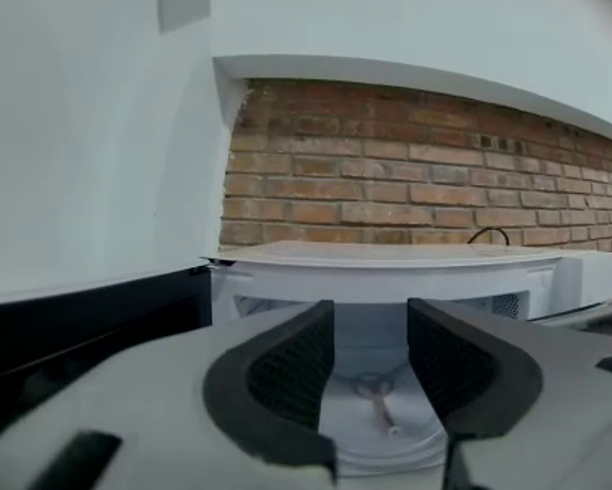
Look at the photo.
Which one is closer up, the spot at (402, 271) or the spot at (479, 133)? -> spot at (402, 271)
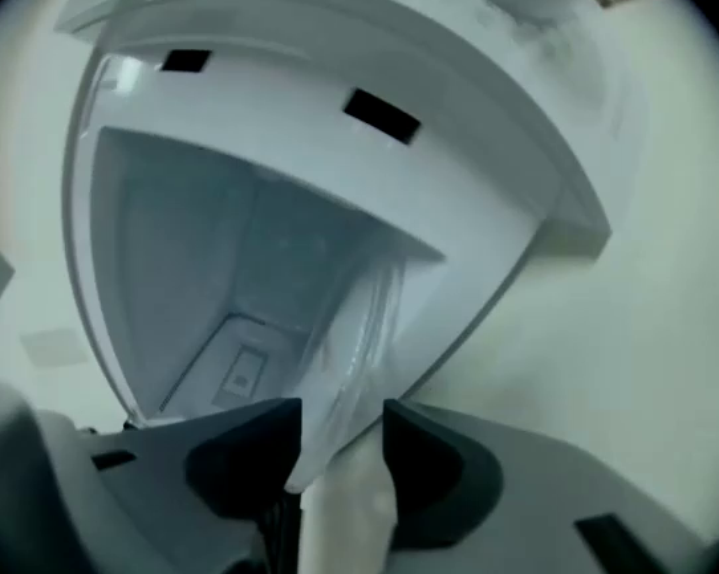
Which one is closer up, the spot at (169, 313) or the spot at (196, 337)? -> spot at (169, 313)
